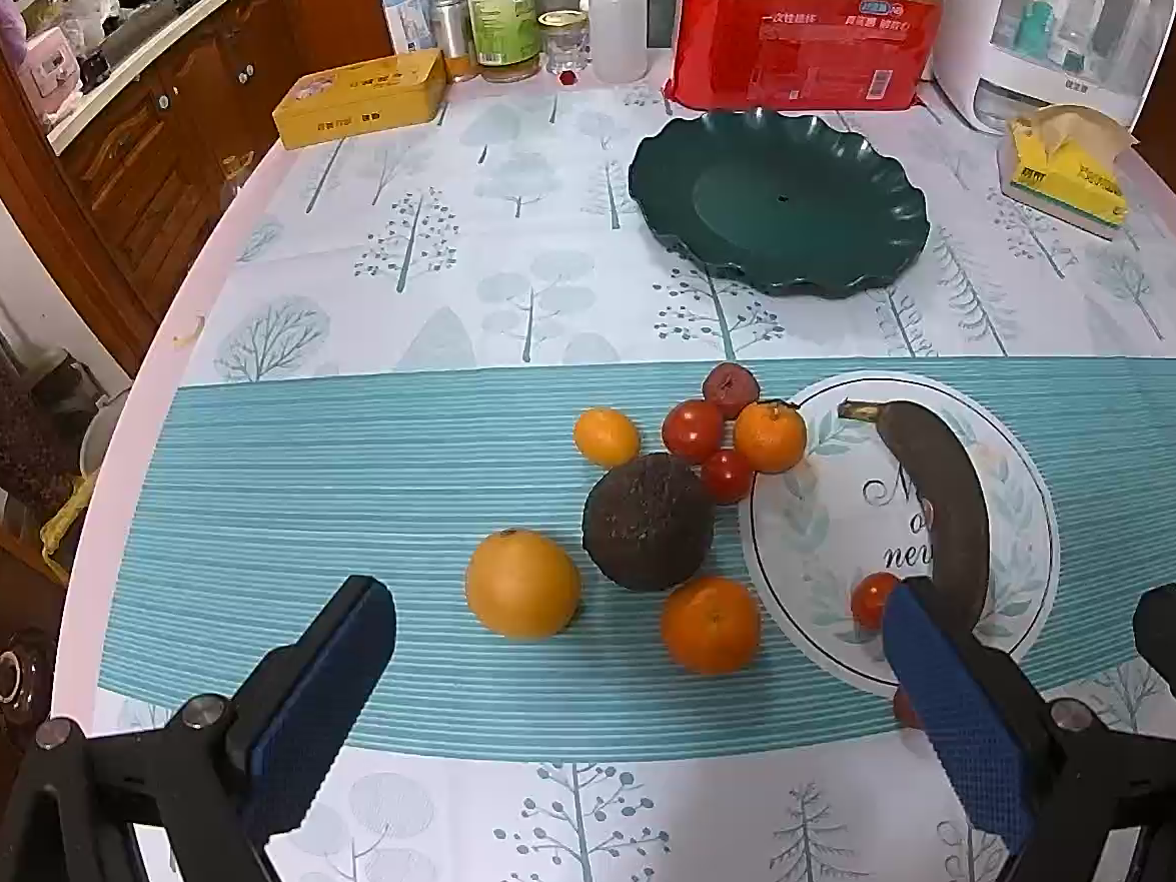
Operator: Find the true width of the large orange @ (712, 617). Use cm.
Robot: 4.4 centimeters, roughly.
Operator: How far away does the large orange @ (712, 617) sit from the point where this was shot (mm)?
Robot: The camera is 253 millimeters from the large orange @ (712, 617).
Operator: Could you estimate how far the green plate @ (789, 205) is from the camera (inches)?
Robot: Somewhere near 18.0 inches.
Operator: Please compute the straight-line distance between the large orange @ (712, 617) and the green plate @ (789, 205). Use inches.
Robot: Close to 13.2 inches.
